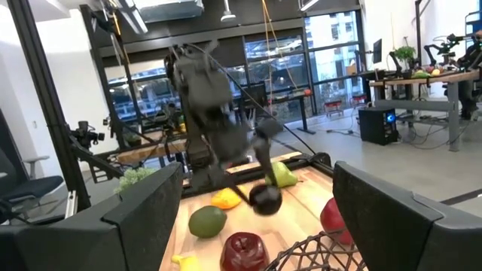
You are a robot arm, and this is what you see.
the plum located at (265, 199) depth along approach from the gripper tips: 23.8 centimetres.
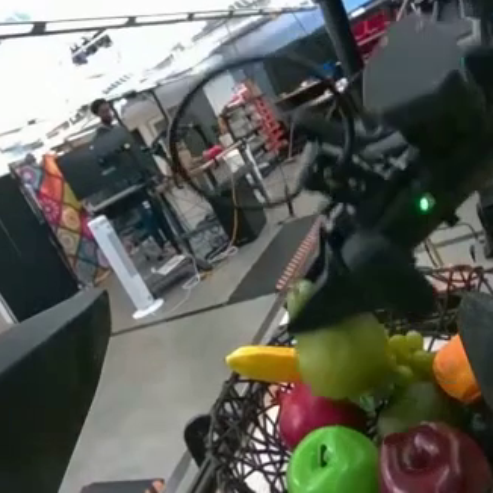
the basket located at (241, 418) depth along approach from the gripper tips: 28.5 centimetres.
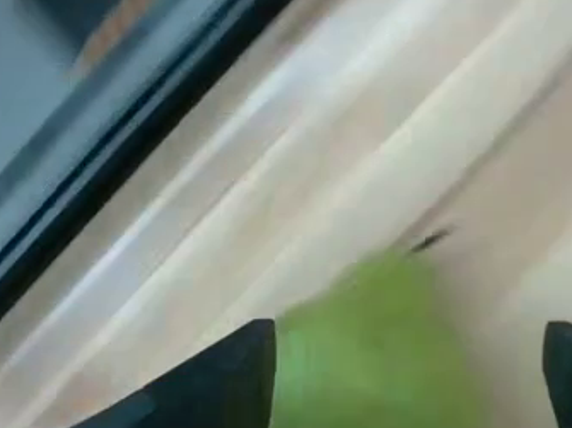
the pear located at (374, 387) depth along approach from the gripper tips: 5.2 centimetres.
